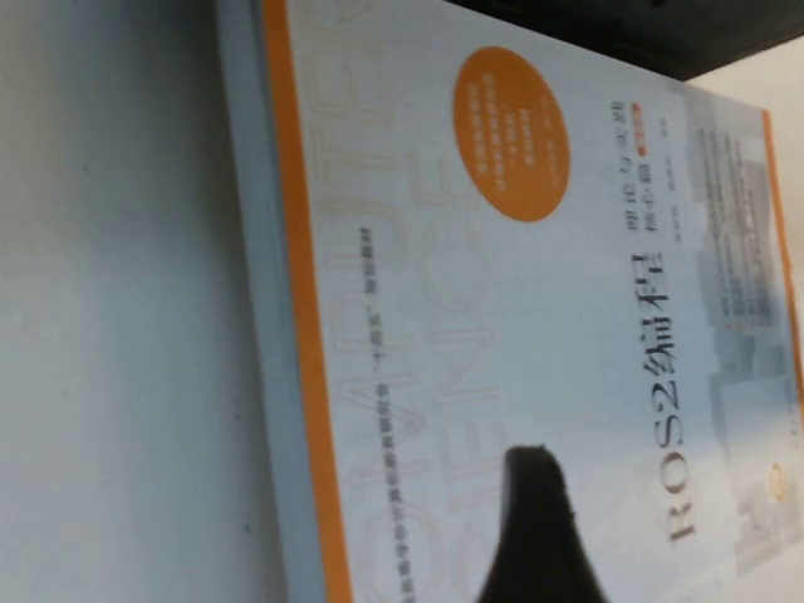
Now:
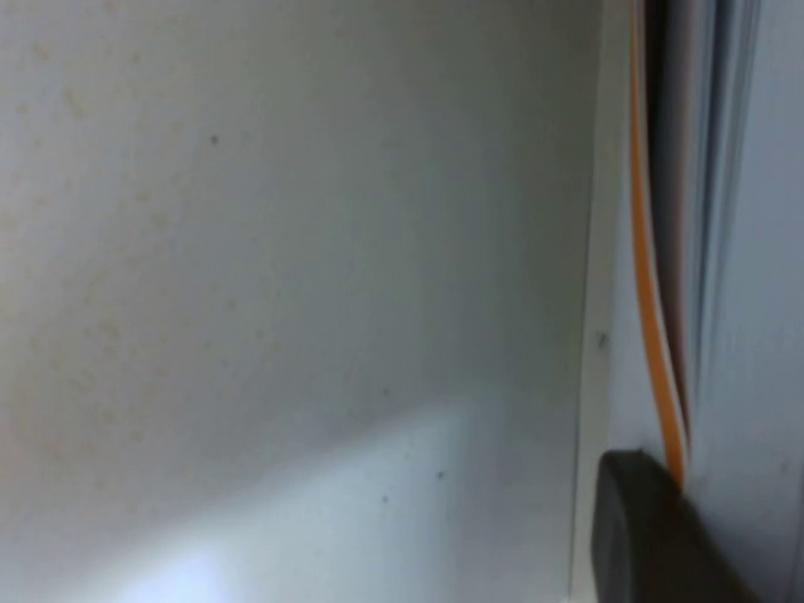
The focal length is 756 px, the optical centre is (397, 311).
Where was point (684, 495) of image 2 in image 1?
on the gripper
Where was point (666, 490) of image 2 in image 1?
on the gripper
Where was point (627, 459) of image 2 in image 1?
on the gripper
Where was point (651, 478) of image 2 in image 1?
on the gripper
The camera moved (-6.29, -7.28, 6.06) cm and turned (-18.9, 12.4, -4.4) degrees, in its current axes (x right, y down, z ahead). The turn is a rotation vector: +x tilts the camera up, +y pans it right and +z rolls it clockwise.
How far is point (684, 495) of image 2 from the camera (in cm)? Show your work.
In image 1: it moves with the camera, so can't triangulate
Depth: about 9.5 cm
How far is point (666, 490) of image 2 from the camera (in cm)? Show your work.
In image 1: it moves with the camera, so can't triangulate
Depth: about 9.6 cm
